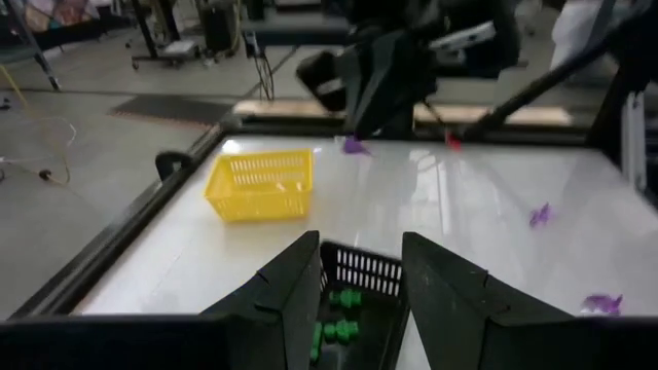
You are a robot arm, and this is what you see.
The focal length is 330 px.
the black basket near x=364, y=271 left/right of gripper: right
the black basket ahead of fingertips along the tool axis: 22.0 centimetres
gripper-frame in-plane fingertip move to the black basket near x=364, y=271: right 2.5 centimetres, down 15.9 centimetres
